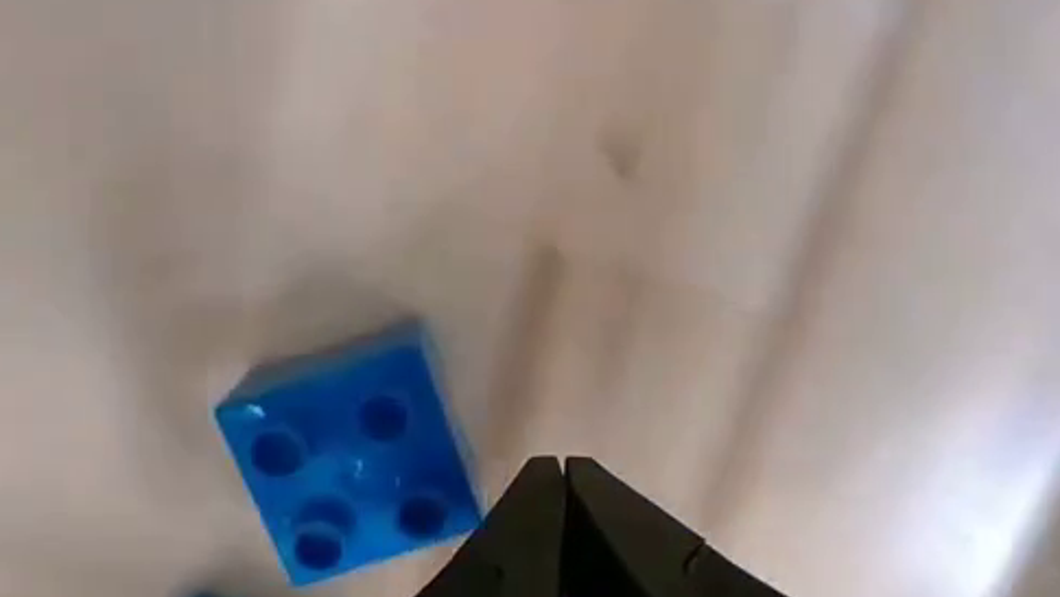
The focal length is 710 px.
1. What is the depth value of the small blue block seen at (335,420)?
around 10.6cm
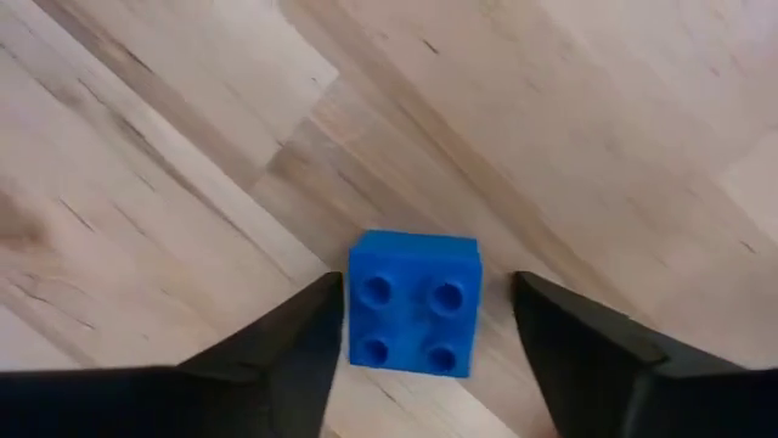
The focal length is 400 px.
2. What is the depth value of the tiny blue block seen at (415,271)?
around 9.4cm
